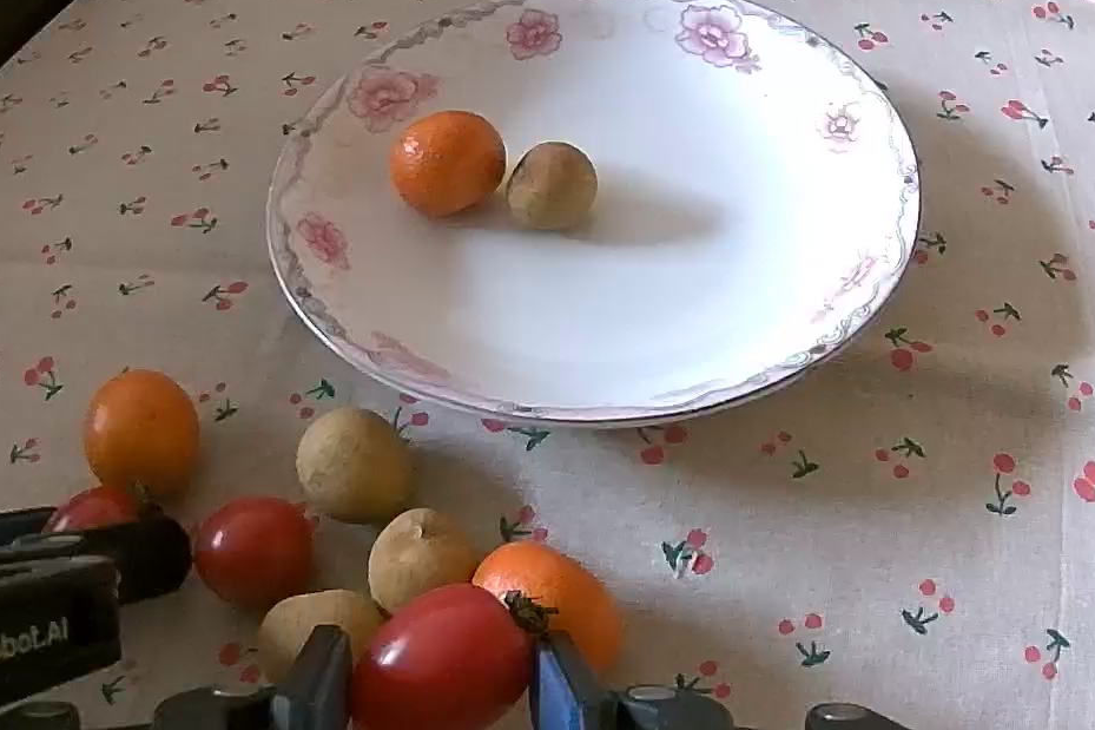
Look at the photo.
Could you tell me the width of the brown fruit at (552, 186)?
0.027 m

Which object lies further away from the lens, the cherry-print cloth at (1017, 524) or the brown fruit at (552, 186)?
the brown fruit

